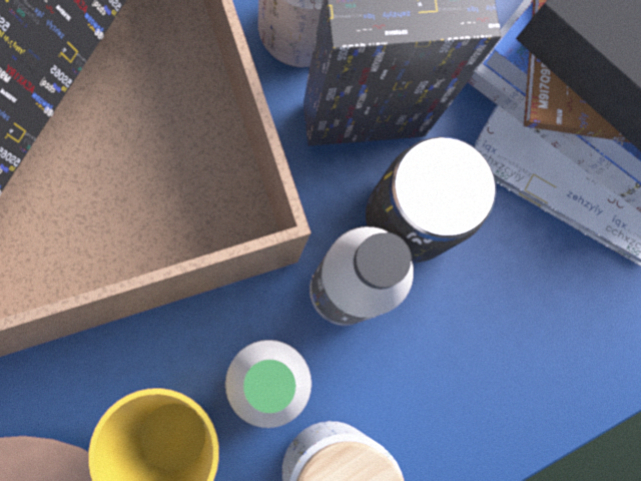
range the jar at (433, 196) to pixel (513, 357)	164 millimeters
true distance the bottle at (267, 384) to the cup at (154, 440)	151 millimeters
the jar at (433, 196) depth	435 millimeters
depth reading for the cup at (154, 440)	478 millimeters
